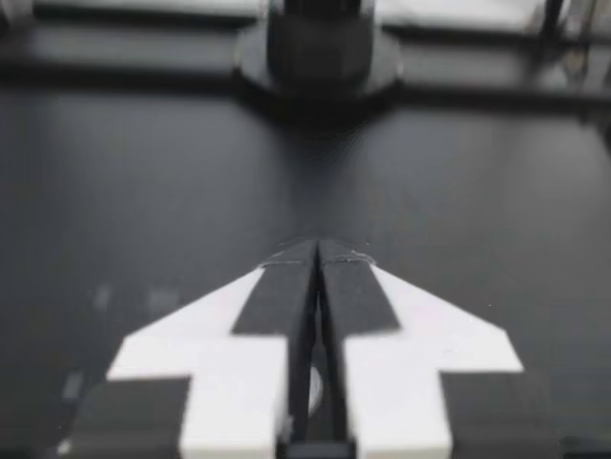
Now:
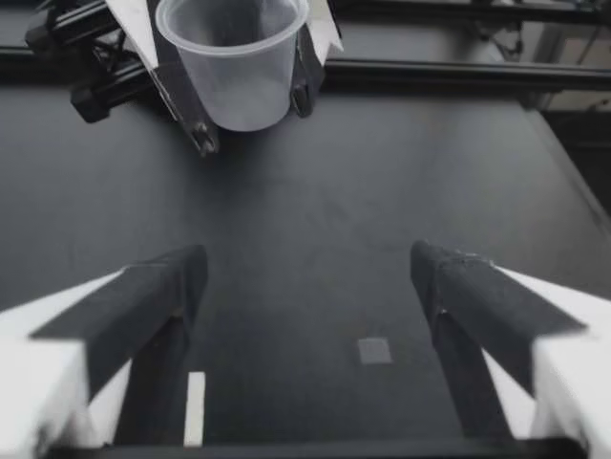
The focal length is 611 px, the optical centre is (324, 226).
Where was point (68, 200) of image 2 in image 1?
[203, 190]
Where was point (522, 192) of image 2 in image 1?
[571, 201]
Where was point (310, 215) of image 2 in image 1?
[390, 211]
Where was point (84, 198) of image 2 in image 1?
[215, 189]
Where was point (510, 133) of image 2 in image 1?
[566, 149]
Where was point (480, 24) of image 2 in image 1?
[548, 49]
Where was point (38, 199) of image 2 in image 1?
[181, 188]
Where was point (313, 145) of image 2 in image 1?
[395, 154]
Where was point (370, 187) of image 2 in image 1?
[441, 191]
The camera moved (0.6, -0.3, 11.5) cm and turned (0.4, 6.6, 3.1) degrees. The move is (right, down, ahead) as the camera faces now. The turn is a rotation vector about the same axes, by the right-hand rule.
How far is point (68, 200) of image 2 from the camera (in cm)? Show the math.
Same point in image 1: (203, 190)
Lens distortion: small
With the camera's turn undone = (203, 190) rotated by (-0.4, -6.6, -3.1) degrees = (126, 202)
Disparity in x = 126 - 68 = 58 px
Pixels from centre = 126 - 324 = -198 px
Depth = (focal length × move right - pixels from centre × move ahead) / disparity = (611 × 0.6 - (-198) × 11.5) / 58 = (366.6 - (-2277)) / 58 = 2643.6 / 58 = 45.6 cm
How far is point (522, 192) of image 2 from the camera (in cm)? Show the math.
Same point in image 1: (571, 201)
Lens distortion: small
With the camera's turn undone = (571, 201) rotated by (-0.4, -6.6, -3.1) degrees = (491, 195)
Disparity in x = 491 - 522 = -31 px
Pixels from centre = 491 - 324 = 167 px
Depth = (focal length × move right - pixels from centre × move ahead) / disparity = (611 × 0.6 - 167 × 11.5) / (-31) = (366.6 - 1920.5) / (-31) = -1553.9 / (-31) = 50.1 cm
